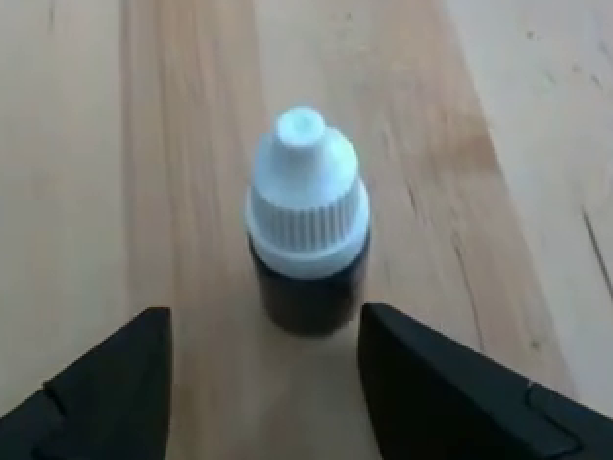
How much is the distance from the surface at 418,106 to the white cap seen at 306,233? Roughly is fine. Approximately 6 centimeters
How much is the distance from the surface at 424,24 to the surface at 386,231? Roughly is fine. Approximately 5 centimeters
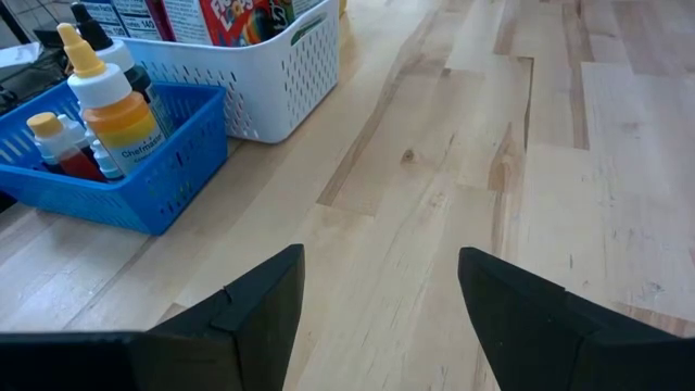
How much is the distance from the upright squeeze bottle seen at 112,103 to the blue bin seen at 163,186? Roughly is fine. Approximately 5 centimeters
How much is the distance from the surface at 302,114 to the surface at 280,115? Roughly is fine. Approximately 3 centimeters
